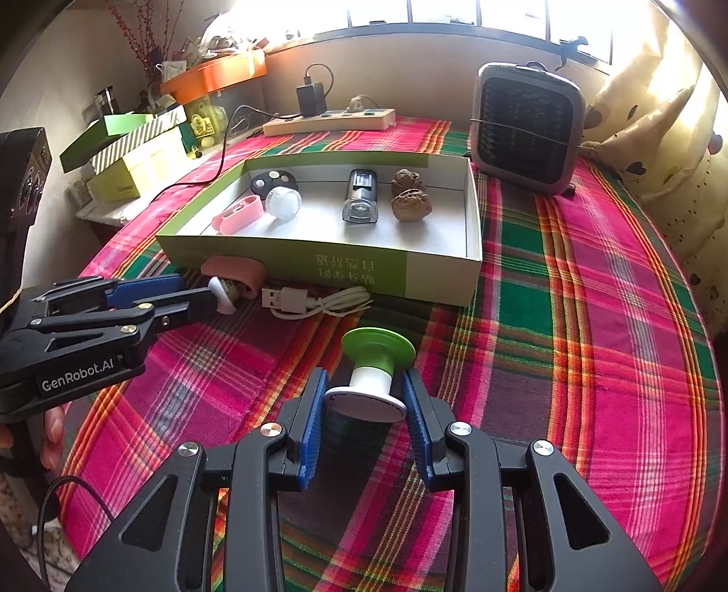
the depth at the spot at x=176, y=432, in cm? Approximately 11.8 cm.
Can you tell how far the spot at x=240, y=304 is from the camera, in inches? That's 6.8 in.
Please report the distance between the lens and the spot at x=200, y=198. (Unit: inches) Its depth is about 8.7 in.
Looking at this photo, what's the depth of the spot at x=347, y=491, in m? Roughly 0.099 m.
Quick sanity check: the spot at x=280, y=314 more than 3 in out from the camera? yes
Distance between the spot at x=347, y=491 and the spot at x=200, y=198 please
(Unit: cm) 26.3 cm or so.
